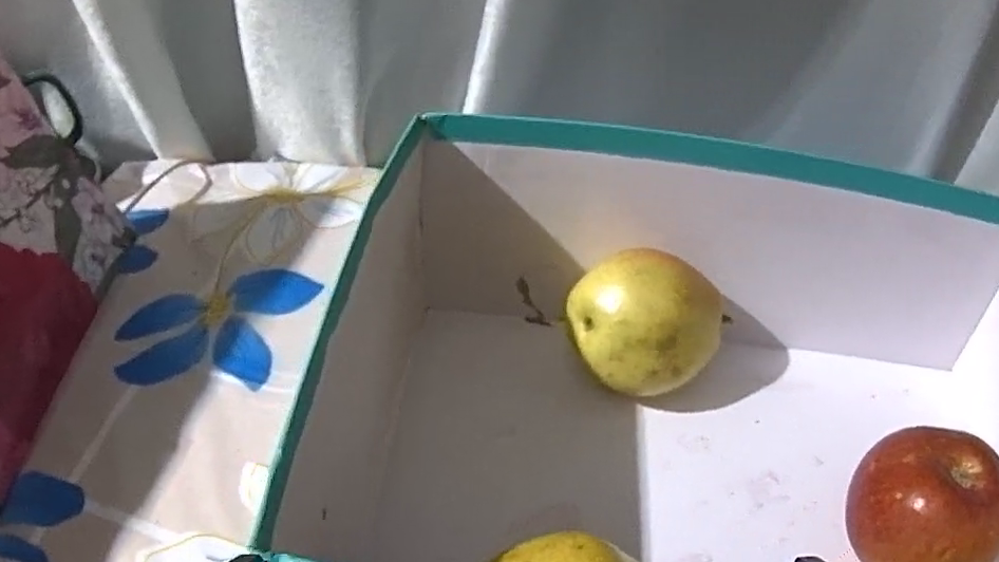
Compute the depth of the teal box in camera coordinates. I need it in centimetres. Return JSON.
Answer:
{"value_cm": 33.3}
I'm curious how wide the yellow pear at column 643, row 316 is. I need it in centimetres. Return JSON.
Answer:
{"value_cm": 6.2}
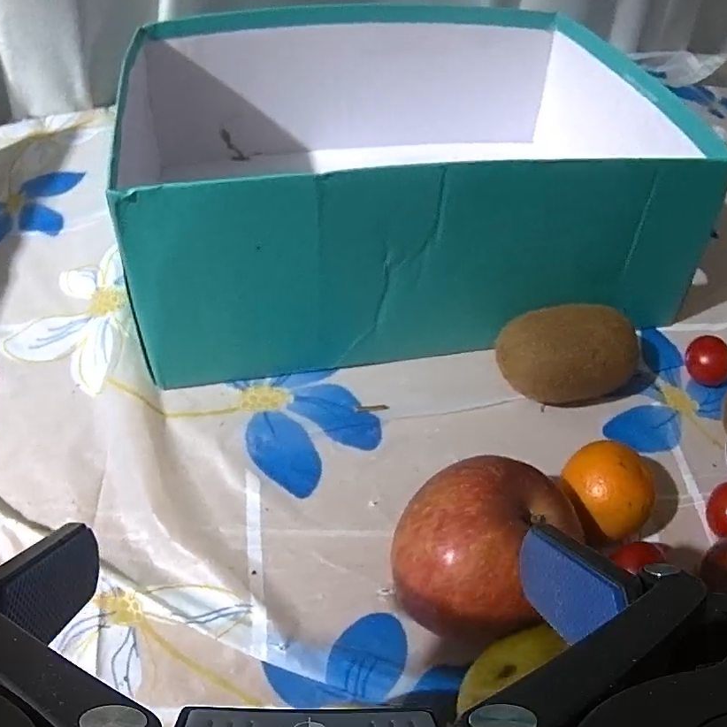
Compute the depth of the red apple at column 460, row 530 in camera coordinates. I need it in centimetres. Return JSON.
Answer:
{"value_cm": 19.5}
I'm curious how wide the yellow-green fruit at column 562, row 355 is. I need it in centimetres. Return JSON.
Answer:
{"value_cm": 4.5}
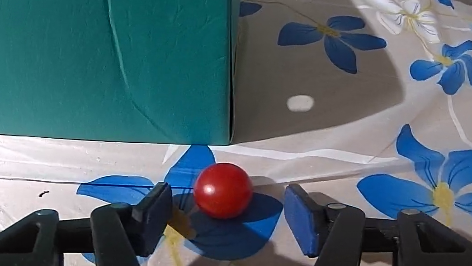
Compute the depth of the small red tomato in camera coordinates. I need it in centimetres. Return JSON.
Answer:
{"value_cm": 15.1}
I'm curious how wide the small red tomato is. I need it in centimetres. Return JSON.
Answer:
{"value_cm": 2.8}
